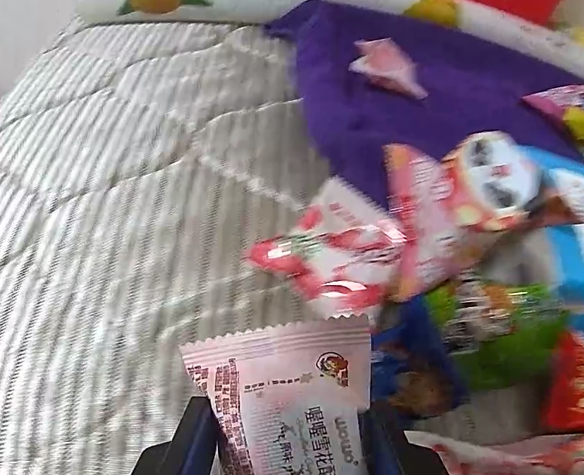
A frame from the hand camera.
what is distance of the surface at (542, 102) to the camera
Give it in cm.
Answer: Approximately 32.9 cm.
What depth would a depth sensor at the camera report for the surface at (70, 472) (cm)?
Answer: Approximately 13.6 cm.
Compared with the surface at (294, 12), is the surface at (194, 208) farther from the camera? Answer yes or no.
Answer: No.
Quick one: depth of the surface at (123, 283) (cm)?
Answer: Approximately 19.5 cm.
Let me know the depth of the surface at (581, 178). Give it in cm.
Answer: Approximately 20.1 cm.
